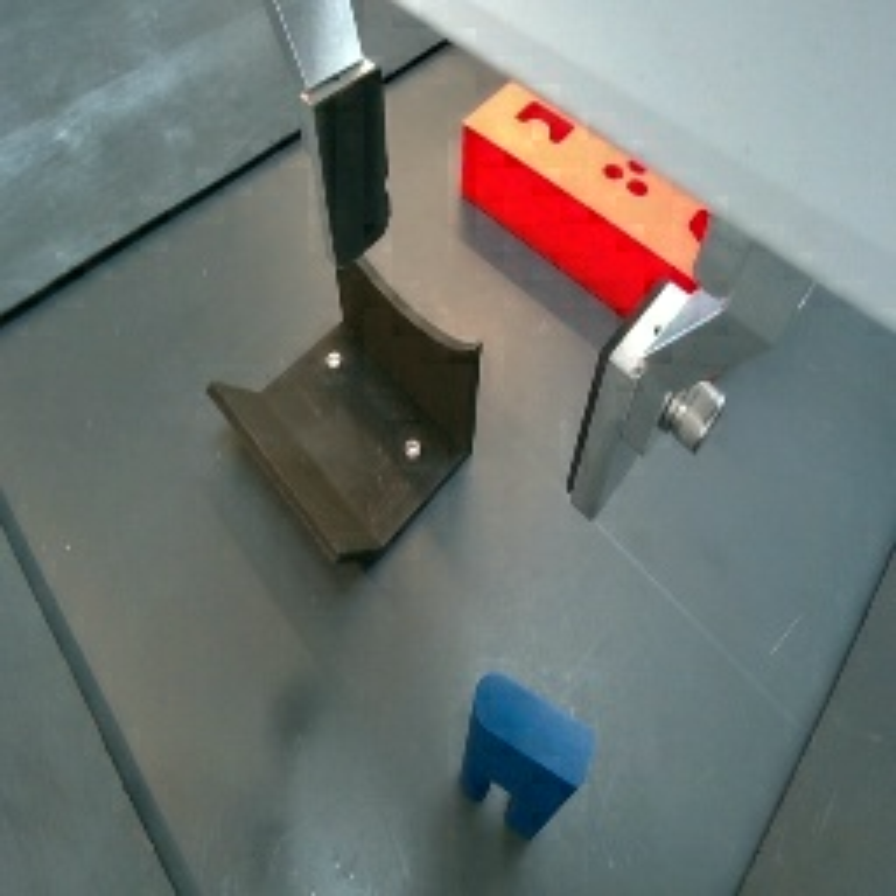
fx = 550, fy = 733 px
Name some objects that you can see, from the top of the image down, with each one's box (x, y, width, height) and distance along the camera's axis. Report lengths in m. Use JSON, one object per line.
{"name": "red block", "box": [462, 84, 245, 231], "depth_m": 0.370}
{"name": "black plastic holder", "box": [210, 262, 273, 298], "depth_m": 0.345}
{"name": "blue plastic block", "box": [462, 672, 133, 168], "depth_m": 0.176}

